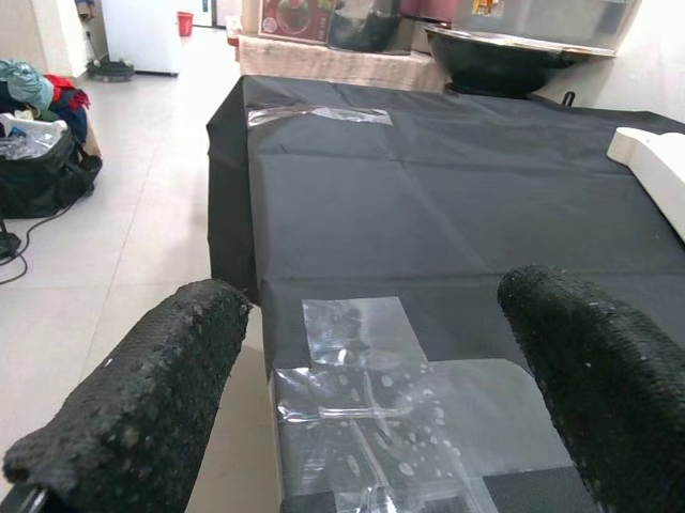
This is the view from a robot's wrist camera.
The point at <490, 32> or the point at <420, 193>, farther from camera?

the point at <490, 32>

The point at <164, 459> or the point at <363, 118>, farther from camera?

the point at <363, 118>

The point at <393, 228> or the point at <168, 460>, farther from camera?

the point at <393, 228>

